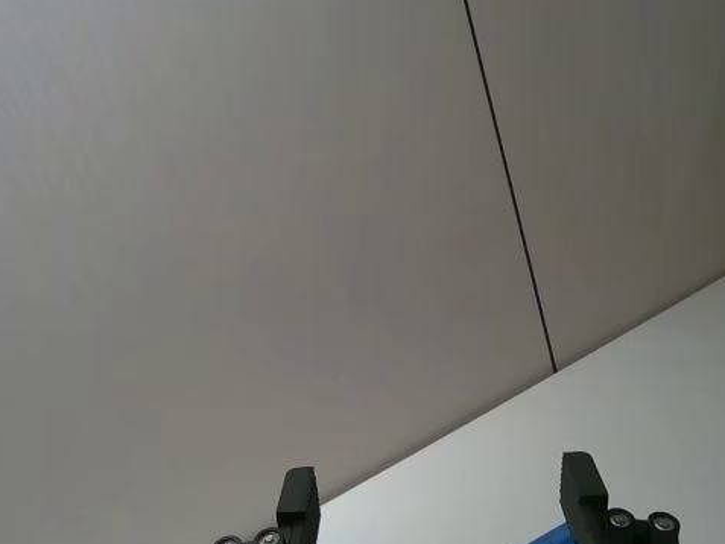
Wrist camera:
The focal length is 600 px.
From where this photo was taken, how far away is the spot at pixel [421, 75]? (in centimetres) 55.1
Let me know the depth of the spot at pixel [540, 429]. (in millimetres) 565
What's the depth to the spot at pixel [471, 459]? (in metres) 0.552
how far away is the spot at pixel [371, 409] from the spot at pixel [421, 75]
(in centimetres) 32.0
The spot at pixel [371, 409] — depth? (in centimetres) 58.1
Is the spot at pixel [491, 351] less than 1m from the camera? yes
